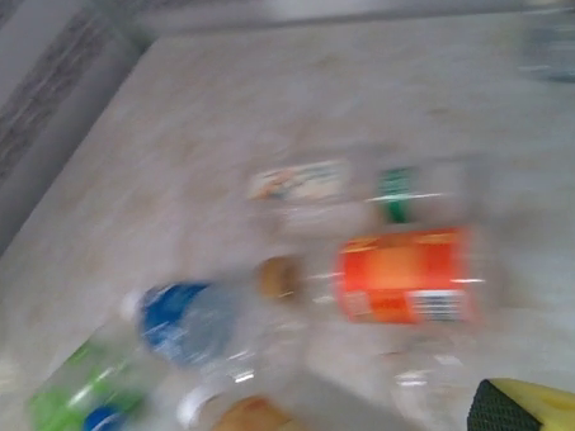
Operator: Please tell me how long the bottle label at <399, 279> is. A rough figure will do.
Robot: about 3 inches
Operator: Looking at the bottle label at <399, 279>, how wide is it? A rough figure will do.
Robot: about 2 inches
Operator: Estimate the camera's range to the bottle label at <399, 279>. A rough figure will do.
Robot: about 11 inches
